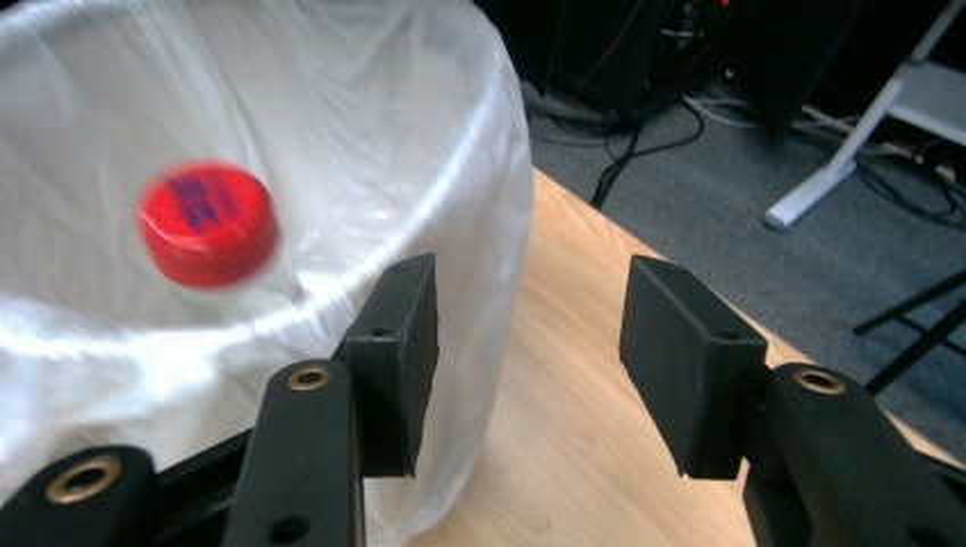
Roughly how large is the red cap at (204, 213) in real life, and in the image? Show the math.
Real size ≈ 2.9 cm
Opposite edges: (188, 165), (228, 284)
Size in the image = √((228 − 188)² + (284 − 165)²) = 126 px
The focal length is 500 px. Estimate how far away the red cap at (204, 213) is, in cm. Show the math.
Distance from the camera = focal length × real size ÷ size in the image = 500 × 2.9 ÷ 126 = 11.5 cm
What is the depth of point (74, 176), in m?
0.212
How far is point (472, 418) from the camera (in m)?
0.215
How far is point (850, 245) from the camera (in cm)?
139.8
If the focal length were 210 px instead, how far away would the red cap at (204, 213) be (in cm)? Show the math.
Distance from the camera = focal length × real size ÷ size in the image = 210 × 2.9 ÷ 126 = 4.8 cm
